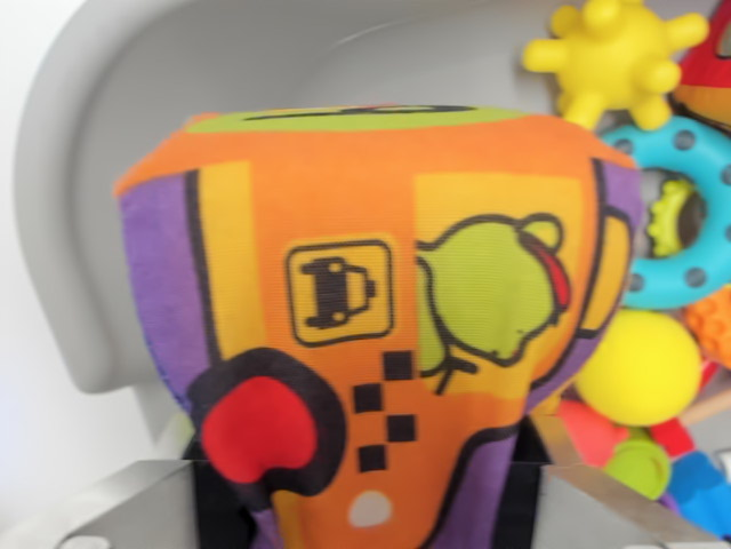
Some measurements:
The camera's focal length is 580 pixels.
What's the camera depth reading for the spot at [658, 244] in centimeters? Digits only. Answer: 31.9
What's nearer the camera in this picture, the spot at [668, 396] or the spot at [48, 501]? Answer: spot at [668, 396]
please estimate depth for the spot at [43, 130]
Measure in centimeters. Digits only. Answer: 20.2
